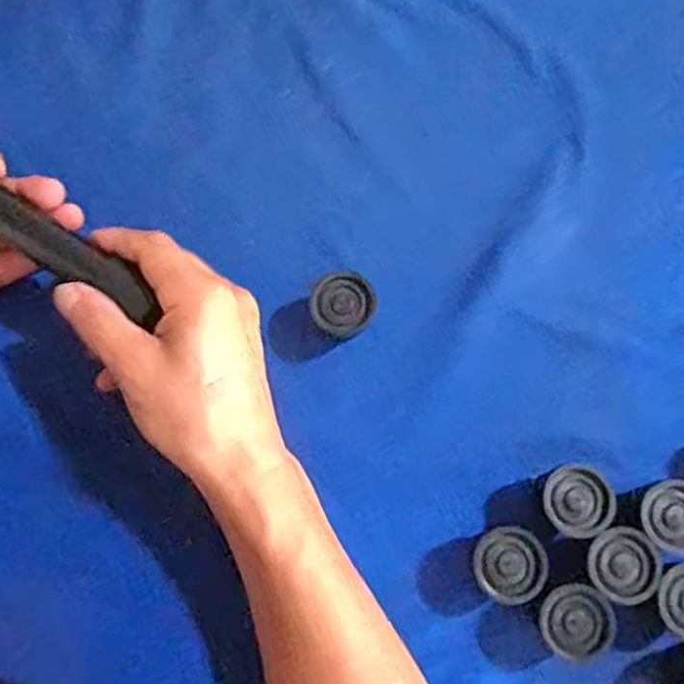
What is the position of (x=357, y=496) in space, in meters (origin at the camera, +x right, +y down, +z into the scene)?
(0.009, 0.084, 0.397)

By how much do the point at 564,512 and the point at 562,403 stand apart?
6.5 centimetres

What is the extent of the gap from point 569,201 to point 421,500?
193mm

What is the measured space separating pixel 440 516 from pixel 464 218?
17.1 cm

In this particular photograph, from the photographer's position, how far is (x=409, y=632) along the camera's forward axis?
37.9 cm

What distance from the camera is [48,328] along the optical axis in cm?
41.9

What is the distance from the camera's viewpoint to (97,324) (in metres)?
0.34

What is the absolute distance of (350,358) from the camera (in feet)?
1.34

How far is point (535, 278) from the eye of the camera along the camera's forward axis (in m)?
0.41

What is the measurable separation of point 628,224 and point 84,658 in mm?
396

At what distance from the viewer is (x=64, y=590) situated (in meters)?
0.42

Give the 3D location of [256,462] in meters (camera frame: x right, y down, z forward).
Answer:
(-0.039, 0.054, 0.327)

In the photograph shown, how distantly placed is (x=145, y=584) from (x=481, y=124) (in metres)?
0.34

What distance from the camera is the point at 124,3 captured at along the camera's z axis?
44.1 centimetres

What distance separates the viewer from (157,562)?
432 millimetres

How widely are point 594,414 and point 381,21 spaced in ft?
0.90

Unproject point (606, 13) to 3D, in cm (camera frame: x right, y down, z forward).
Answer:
(16.9, -21.1, 44.2)

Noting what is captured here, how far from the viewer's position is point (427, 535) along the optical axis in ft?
1.27
